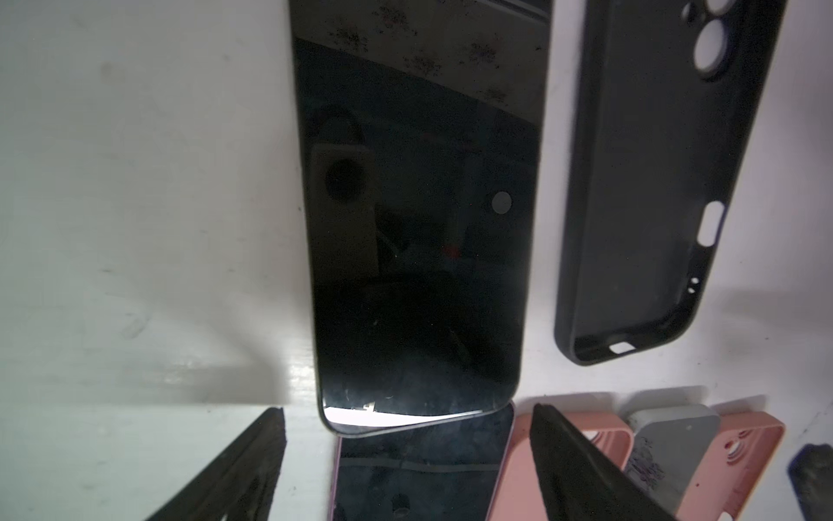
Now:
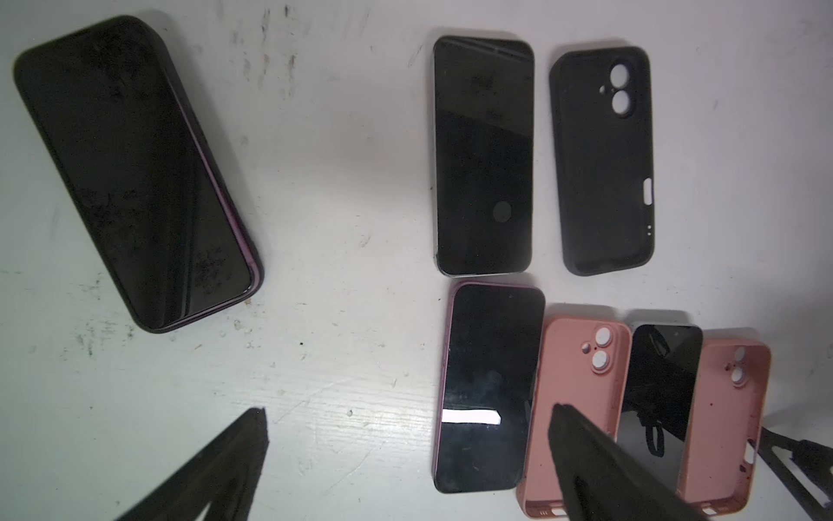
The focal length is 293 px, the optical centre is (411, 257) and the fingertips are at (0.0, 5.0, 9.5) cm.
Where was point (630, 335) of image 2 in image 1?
[631, 438]
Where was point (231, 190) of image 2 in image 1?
out of view
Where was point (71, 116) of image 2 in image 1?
out of view
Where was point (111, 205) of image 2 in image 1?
out of view
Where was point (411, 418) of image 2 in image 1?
out of view
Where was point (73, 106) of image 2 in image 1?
out of view
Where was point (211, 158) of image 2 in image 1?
out of view
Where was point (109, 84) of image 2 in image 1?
out of view
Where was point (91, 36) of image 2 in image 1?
out of view
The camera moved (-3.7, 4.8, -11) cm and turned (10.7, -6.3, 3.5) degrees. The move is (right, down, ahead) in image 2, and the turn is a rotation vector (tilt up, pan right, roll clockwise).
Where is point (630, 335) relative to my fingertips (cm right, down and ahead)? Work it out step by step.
Same point in image 1: (631, 438)
Lens distortion: small
Without the rotation = (631, 438) rotated by (-10.7, 6.3, -3.5) degrees = (745, 532)
Parallax in y = 532 − 335 = 197 px
Pixels from centre = 532 − 257 = 275 px
Depth = (focal length × move down − pixels from centre × move ahead) ÷ parallax = (293 × 4.8 − 275 × (-11)) ÷ 197 = (1406.4 − (-3025)) ÷ 197 = 4431.4 ÷ 197 = 22.5 cm
Right of the camera ≈ 16.9 cm
Down from the camera ≈ 5.6 cm
Offset = (right, down, depth) − fingertips = (16.9, 5.6, 22.5) − (0.0, 5.0, 9.5) = (16.9, 0.6, 13.0) cm
Between the fingers? no
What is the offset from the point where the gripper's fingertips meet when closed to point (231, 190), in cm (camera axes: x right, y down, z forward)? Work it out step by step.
Same point in image 1: out of view, so can't triangulate
Depth ≈ 18.1 cm
Right of the camera ≈ -11.2 cm
Down from the camera ≈ -3.9 cm
Offset = (right, down, depth) − fingertips = (-11.2, -3.9, 18.1) − (0.0, 5.0, 9.5) = (-11.2, -8.9, 8.6) cm
Between the fingers? no
